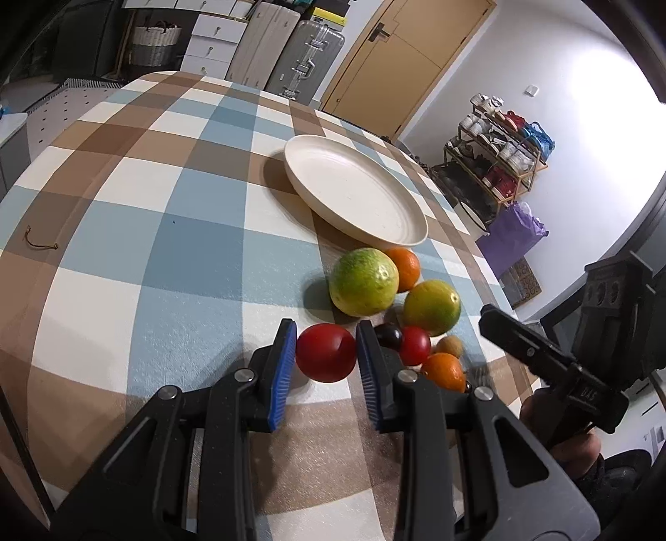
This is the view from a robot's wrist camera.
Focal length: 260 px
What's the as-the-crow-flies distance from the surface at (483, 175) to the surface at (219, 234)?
Taking depth into account, the surface at (483, 175) and the surface at (219, 234) are 1.72m apart.

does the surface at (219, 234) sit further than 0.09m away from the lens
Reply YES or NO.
YES

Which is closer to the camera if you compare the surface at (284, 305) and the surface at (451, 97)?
Looking at the surface at (284, 305) and the surface at (451, 97), the camera sits closer to the surface at (284, 305).

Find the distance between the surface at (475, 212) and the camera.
The surface at (475, 212) sits 1.39m from the camera.

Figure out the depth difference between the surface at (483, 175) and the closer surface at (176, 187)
Relative to the surface at (176, 187), the surface at (483, 175) is further back by 1.20m.

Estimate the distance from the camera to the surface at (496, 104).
The z-distance from the camera to the surface at (496, 104) is 1.23m.

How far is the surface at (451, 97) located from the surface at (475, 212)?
The surface at (451, 97) and the surface at (475, 212) sit about 1.40m from each other.

